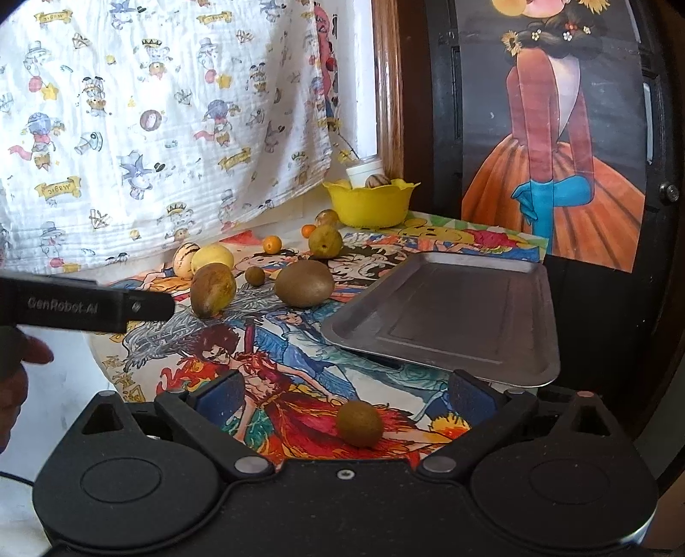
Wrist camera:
**how much behind the metal tray seen at <453, 317> is the spot at pixel <227, 113>
(in m) Roughly is fine.**
0.14

**Of the spot at pixel <409, 362> and the small kiwi seen at <359, 423>, which one is farther from the camera?**
spot at pixel <409, 362>

**Along the viewing direction, how far away is the spot at pixel <530, 367>? (in m) Roughly is fine.**
0.22

**Which of these two is further from the camera: the spot at pixel <539, 423>, the spot at pixel <451, 119>?**
spot at pixel <451, 119>

**distance the spot at pixel <409, 362> and the spot at pixel <530, 367>
(in m) Roughly is fine.**
0.10

